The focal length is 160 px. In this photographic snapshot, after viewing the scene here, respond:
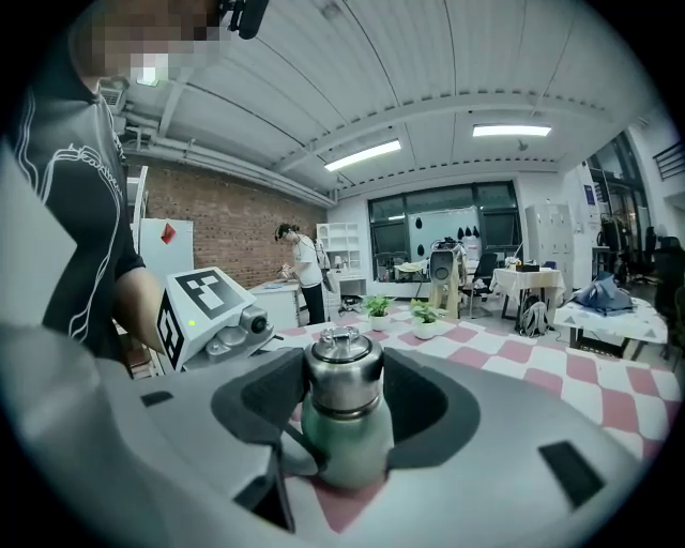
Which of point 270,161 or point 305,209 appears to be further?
point 305,209

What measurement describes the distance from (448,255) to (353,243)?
2.337m

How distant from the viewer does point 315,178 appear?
3244 mm

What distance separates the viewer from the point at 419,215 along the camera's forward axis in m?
3.494

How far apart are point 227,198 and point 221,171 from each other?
416mm

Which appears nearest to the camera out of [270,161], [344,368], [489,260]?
[344,368]

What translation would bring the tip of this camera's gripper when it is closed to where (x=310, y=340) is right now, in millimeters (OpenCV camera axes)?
(-70, 123, 279)

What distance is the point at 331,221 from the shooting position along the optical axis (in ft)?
14.115

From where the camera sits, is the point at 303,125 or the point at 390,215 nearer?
the point at 303,125

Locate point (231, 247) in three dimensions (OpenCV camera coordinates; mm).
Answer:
(-1671, -360, 2172)

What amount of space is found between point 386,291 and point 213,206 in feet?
12.537

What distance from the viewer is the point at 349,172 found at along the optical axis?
10.361 ft

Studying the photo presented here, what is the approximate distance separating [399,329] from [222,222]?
8.729 ft

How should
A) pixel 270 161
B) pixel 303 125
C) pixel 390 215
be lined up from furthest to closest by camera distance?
pixel 390 215, pixel 270 161, pixel 303 125

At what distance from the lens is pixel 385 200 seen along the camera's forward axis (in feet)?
12.602

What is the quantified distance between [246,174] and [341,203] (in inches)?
99.36

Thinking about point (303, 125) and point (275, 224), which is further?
point (275, 224)

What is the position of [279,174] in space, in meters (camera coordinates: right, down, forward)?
(-1.082, -1.693, 2.490)

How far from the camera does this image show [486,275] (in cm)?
207.4

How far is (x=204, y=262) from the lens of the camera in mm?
1824

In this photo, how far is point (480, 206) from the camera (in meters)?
2.763

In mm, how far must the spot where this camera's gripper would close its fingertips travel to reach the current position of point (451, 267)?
2152

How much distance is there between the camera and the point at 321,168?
288.9cm

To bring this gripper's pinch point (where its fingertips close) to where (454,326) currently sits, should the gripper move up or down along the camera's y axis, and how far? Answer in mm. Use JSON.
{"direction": "down", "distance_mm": 97}

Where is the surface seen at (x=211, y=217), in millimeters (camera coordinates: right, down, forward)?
(-1853, -764, 1872)

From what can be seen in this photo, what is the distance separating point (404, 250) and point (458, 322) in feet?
12.017

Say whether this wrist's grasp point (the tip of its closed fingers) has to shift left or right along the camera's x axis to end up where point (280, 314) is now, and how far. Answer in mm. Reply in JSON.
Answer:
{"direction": "left", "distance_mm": 672}
